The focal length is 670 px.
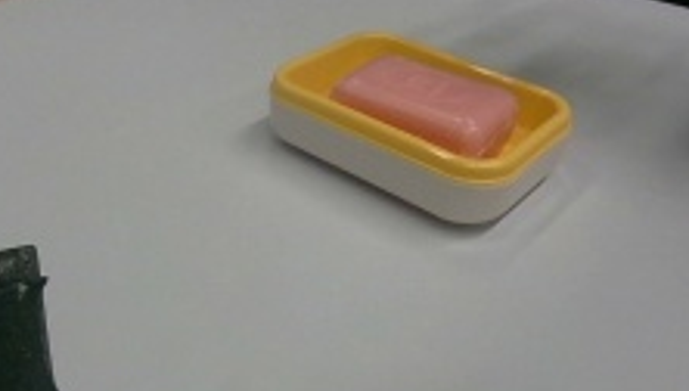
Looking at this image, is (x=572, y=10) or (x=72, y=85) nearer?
(x=72, y=85)

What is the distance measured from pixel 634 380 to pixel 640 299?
1.79 inches

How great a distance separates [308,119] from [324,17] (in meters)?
0.204

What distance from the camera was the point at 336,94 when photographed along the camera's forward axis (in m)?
0.317

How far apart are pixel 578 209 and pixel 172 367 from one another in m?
0.199

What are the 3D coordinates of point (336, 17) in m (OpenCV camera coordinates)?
(-0.006, -0.127, 0.494)

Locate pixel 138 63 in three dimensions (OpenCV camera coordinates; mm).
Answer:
(-126, -80, 410)

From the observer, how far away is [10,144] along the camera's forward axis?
0.328 meters

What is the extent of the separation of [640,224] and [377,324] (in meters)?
0.142

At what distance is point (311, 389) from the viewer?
219 millimetres

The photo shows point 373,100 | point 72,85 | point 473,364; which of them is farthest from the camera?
point 72,85

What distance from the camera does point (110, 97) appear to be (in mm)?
374

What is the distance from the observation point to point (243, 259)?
0.888ft

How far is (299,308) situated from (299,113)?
0.337 feet

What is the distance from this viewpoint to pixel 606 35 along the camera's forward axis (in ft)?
1.645

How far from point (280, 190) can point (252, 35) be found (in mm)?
181

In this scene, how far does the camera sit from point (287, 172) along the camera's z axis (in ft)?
1.064

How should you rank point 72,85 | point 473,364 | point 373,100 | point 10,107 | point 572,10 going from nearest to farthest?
point 473,364, point 373,100, point 10,107, point 72,85, point 572,10

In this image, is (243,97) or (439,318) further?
(243,97)

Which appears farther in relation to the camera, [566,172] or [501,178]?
[566,172]

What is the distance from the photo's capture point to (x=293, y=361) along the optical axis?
22.9cm

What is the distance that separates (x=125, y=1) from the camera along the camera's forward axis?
493 millimetres

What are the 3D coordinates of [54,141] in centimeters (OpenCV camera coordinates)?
(-14.6, -2.7, 33.4)
